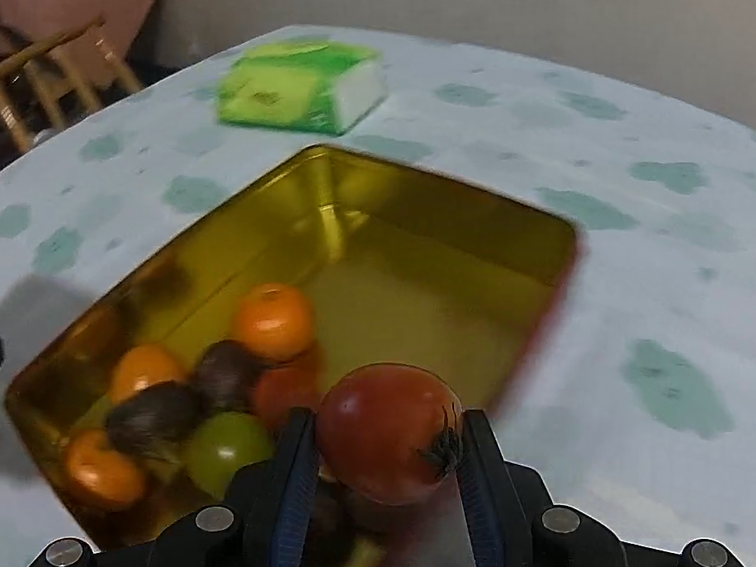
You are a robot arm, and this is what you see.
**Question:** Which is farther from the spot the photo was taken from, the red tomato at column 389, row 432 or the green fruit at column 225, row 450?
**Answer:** The green fruit.

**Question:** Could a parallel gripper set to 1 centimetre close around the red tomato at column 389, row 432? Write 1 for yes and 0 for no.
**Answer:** 0

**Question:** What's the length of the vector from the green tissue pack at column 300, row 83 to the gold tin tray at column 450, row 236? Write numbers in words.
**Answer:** Twenty centimetres.

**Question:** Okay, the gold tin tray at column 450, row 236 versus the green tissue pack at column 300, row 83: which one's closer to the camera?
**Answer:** The gold tin tray.

